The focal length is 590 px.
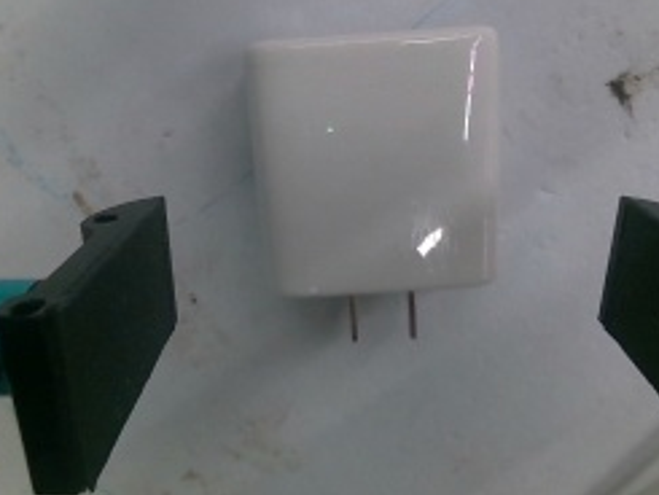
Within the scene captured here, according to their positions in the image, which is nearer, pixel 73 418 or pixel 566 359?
pixel 73 418

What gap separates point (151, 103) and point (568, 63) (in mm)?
91

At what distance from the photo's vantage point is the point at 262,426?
151 millimetres

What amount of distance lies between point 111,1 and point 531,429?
14.0 cm

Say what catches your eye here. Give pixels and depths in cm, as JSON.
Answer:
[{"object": "white charger", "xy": [375, 157], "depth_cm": 11.5}]

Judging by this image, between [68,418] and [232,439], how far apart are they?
0.086 metres

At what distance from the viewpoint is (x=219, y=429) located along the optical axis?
0.152m

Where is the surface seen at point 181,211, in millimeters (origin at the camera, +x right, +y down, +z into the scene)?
(-34, -8, 135)

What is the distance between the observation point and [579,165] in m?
0.128

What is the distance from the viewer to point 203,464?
0.510 ft

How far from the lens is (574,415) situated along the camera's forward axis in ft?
0.479

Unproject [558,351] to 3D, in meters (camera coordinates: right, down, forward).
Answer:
(0.055, 0.025, 0.141)

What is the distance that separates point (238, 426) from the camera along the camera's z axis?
151 mm

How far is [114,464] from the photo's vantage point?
0.514 feet

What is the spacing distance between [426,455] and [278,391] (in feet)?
0.137

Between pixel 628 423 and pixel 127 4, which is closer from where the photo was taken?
pixel 127 4

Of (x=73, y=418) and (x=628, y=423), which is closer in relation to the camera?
(x=73, y=418)

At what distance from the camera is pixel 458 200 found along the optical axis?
0.118 m
